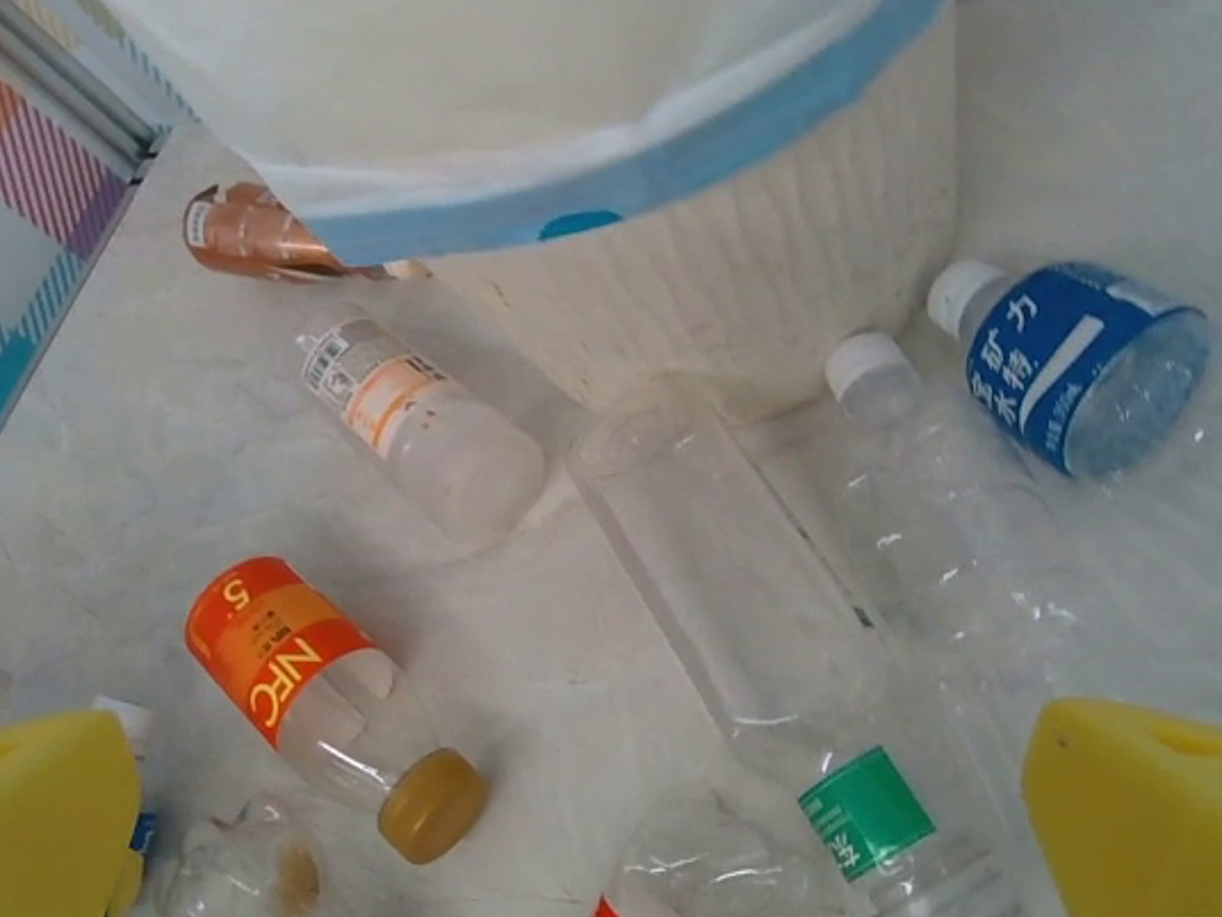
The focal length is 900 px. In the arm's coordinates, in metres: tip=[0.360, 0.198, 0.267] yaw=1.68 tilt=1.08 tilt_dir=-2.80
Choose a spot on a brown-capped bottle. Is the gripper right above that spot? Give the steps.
Brown-capped bottle: pixel (290, 655)
Where the gripper would land: (868, 905)
Error right in the image ≈ -0.211 m
Error up in the image ≈ 0.097 m
Image right, in the arm's axes = (cos(yaw), sin(yaw)) = (cos(1.68), sin(1.68)) = (-0.109, 0.994)
Image up, in the arm's axes = (-sin(yaw), cos(yaw)) = (-0.994, -0.109)
Move = error right × image right + error up × image up = -0.211 × (-0.109, 0.994) + 0.097 × (-0.994, -0.109) = (-0.073, -0.220) m
Goal = tip + move = (0.360, 0.198) + (-0.073, -0.220) = (0.287, -0.022) m
Length of the move = √((-0.073)² + (-0.220)²) = 0.232 m
Lined up (within 0.02 m)? 0.232 ≥ 0.02, so no
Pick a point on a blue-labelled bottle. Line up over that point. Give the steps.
Blue-labelled bottle: pixel (1086, 354)
Where the gripper would land: (868, 905)
Error right in the image ≈ 0.099 m
Error up in the image ≈ 0.146 m
Image right, in the arm's axes = (cos(yaw), sin(yaw)) = (cos(1.68), sin(1.68)) = (-0.109, 0.994)
Image up, in the arm's axes = (-sin(yaw), cos(yaw)) = (-0.994, -0.109)
Move = error right × image right + error up × image up = 0.099 × (-0.109, 0.994) + 0.146 × (-0.994, -0.109) = (-0.156, 0.082) m
Goal = tip + move = (0.360, 0.198) + (-0.156, 0.082) = (0.204, 0.280) m
Length of the move = √((-0.156)² + 0.082²) = 0.176 m
Lined up before moving (within 0.02 m)? 0.176 ≥ 0.02, so no
